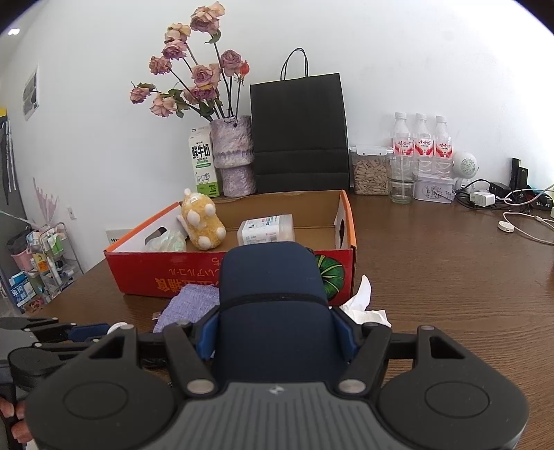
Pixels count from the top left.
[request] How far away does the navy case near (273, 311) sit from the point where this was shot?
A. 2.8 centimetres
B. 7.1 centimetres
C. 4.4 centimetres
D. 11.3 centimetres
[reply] D.
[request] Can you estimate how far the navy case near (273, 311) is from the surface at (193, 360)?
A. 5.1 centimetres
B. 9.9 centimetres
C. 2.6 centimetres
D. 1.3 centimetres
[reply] A.
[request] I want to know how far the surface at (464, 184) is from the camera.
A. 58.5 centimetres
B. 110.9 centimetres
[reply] A.
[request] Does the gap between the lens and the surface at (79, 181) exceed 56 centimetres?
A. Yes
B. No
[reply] A.
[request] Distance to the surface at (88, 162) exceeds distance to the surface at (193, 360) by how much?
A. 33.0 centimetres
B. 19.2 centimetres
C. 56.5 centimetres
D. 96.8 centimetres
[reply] D.
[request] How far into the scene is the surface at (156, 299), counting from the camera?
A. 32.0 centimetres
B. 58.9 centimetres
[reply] A.
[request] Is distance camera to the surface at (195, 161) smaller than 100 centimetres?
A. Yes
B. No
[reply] A.
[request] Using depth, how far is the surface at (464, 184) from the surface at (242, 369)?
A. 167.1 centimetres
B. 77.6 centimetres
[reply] B.
